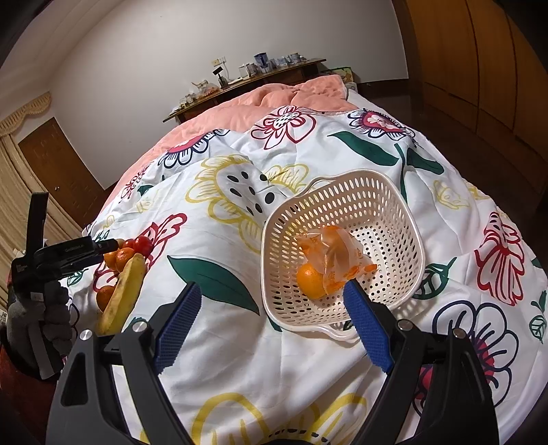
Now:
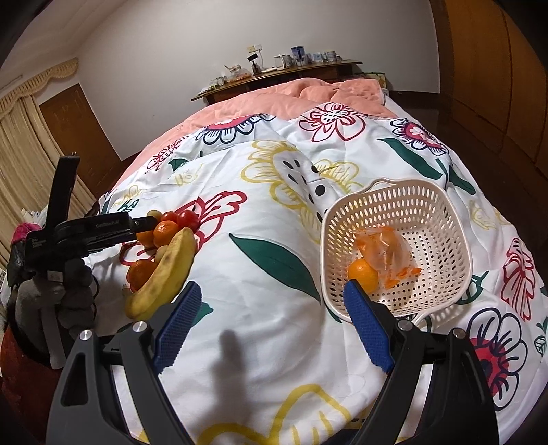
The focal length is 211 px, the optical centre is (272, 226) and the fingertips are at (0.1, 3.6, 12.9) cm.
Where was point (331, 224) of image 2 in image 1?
[273, 232]
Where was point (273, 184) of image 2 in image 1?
[212, 201]
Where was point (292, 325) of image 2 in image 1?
[214, 336]
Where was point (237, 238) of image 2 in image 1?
[173, 258]
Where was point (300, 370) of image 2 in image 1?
[223, 379]
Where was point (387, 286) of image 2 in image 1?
[330, 289]
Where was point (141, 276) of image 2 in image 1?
[104, 300]
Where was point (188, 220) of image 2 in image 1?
[142, 245]
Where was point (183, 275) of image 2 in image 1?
[135, 296]
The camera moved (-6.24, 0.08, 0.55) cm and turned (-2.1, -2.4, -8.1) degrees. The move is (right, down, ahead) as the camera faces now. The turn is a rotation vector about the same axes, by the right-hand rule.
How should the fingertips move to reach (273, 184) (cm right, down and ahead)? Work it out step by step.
In image 1: (212, 201)
Lens distortion: small
With the camera's turn undone = (212, 201) rotated by (2.1, 2.4, 8.1) degrees = (226, 186)
Parallax in x = 226 − 273 = -47 px
Pixels from centre = 226 − 272 = -46 px
Depth = (focal length × move right − pixels from centre × move ahead) ÷ parallax = (211 × (-6.24) − (-46) × 0.55) ÷ (-47) = (-1316.64 − (-25.3)) ÷ (-47) = -1291.34 ÷ (-47) = 27.5 cm
Right of the camera = (x − centre x) × depth ÷ focal length = (273 − 272) × 27.5 ÷ 211 = 0.1 cm
Down from the camera = (y − centre y) × depth ÷ focal length = (184 − 226) × 27.5 ÷ 211 = -5.5 cm
Offset = (right, down, depth) − fingertips = (0.1, -5.5, 27.5) − (0.1, 3.6, 12.9) = (0.0, -9.1, 14.6) cm
Would closing now pinch that exact spot? no
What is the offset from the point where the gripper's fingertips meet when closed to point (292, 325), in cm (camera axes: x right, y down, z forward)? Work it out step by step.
In image 1: (214, 336)
Lens distortion: too large to triangulate
Estimated depth ≈ 13.7 cm
Right of the camera ≈ 1.4 cm
Down from the camera ≈ 7.0 cm
Offset = (right, down, depth) − fingertips = (1.4, 7.0, 13.7) − (0.1, 3.6, 12.9) = (1.3, 3.4, 0.8) cm
Would closing now pinch that exact spot? no
